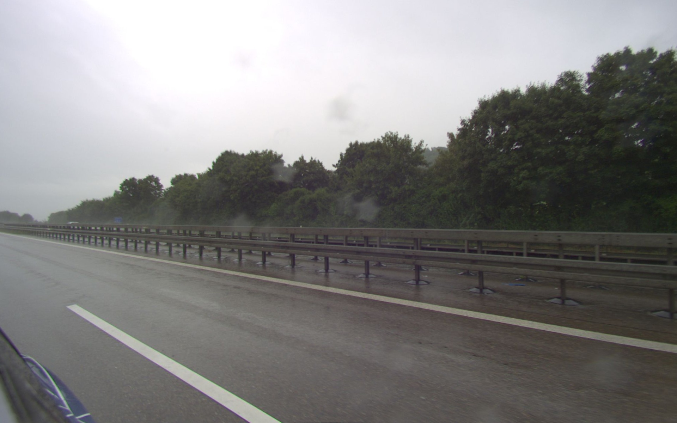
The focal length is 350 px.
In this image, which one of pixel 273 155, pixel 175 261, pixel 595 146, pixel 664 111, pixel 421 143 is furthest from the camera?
pixel 273 155

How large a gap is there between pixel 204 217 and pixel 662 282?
60923 millimetres

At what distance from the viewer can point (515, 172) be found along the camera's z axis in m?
25.1

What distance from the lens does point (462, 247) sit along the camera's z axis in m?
9.37

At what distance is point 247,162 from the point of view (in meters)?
50.0

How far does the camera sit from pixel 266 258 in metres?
13.1

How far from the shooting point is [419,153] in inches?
1385

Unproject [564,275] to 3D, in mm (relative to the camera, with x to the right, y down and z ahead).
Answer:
(3560, 974, 5419)

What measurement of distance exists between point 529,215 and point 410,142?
13.3 metres

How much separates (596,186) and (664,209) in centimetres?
363

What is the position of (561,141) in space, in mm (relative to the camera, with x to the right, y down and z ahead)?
(16330, -4757, 25192)

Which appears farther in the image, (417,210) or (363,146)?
(363,146)

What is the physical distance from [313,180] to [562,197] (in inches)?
1266

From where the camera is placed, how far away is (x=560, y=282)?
5.52 metres

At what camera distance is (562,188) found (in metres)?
25.6

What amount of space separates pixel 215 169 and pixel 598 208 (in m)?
50.1

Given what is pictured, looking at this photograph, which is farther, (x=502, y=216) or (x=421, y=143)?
(x=421, y=143)

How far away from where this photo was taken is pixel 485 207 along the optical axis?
95.1 ft

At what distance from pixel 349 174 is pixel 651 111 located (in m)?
24.1

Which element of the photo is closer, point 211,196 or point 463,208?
point 463,208

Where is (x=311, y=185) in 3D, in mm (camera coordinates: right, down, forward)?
(-3201, -3468, 50870)

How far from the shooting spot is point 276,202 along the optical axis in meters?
46.4

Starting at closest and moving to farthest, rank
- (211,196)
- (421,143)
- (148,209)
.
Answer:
(421,143)
(211,196)
(148,209)
